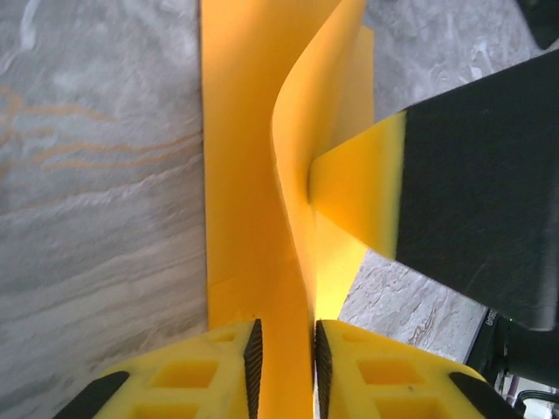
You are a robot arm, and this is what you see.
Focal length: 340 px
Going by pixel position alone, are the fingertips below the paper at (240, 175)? yes
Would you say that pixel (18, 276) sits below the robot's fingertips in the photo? no
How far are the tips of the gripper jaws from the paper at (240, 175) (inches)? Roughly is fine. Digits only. 2
